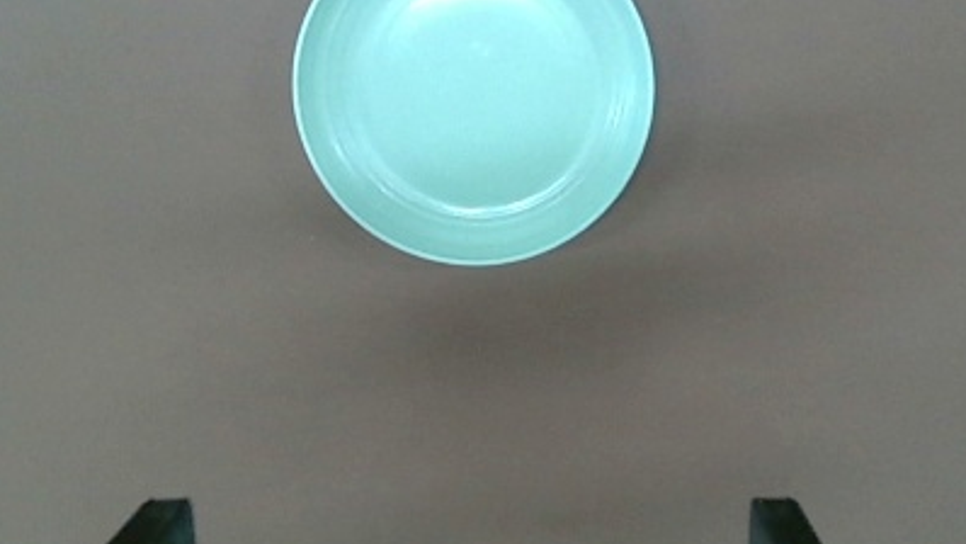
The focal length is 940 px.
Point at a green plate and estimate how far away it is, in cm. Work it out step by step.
Location: (474, 86)
Edge pixels: (292, 87), (656, 87)
Apparent size = 656 - 292 = 364 px
Actual size ~ 20.0 cm
Depth = focal length * actual size / apparent size = 940 * 20.0 / 364 = 51.6 cm
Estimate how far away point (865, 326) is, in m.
0.567
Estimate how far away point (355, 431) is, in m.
0.580
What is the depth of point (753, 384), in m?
0.573
